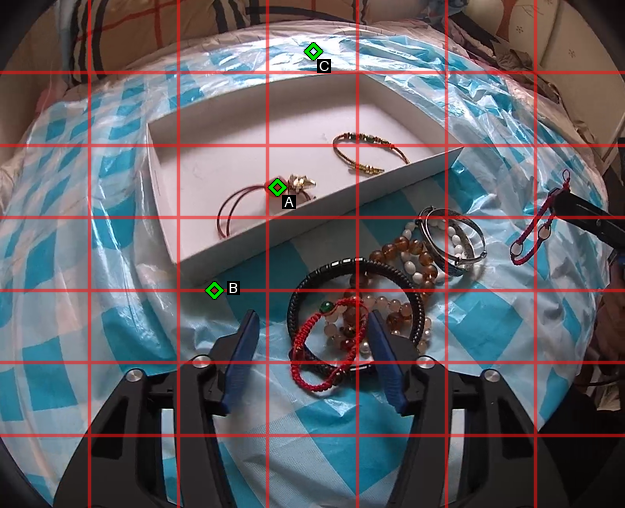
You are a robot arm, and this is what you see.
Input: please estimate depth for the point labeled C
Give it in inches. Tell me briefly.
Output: Its depth is about 16.2 inches.
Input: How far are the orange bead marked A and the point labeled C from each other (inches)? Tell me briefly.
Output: I get 19.0 inches.
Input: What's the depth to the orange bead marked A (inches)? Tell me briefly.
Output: About 7.0 inches from the camera.
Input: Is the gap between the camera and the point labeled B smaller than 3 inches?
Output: No.
